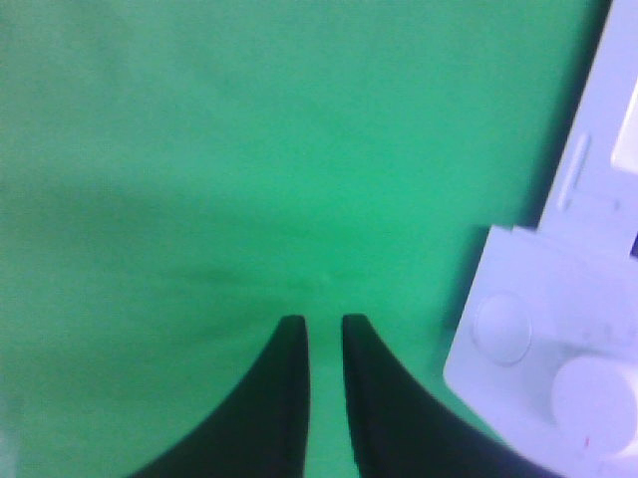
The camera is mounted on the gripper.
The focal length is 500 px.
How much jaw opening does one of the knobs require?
About 3.1 cm
